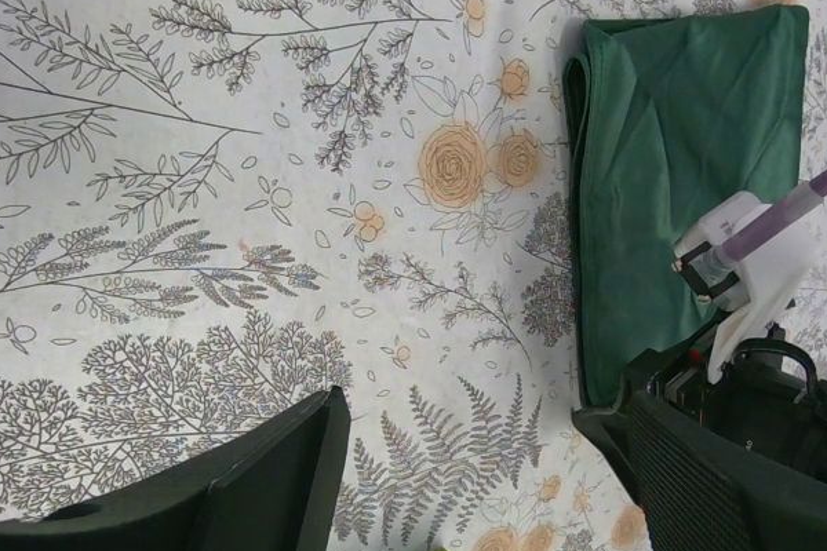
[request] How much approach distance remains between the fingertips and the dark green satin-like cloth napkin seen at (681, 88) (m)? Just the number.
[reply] 0.26
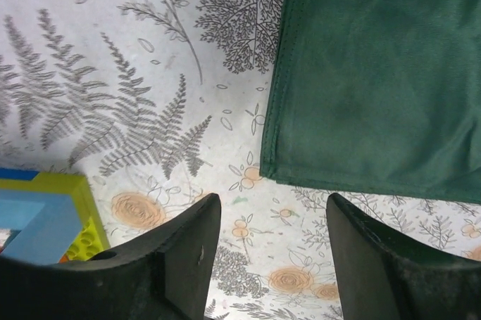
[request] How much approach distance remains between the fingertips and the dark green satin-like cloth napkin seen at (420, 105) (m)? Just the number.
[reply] 0.05
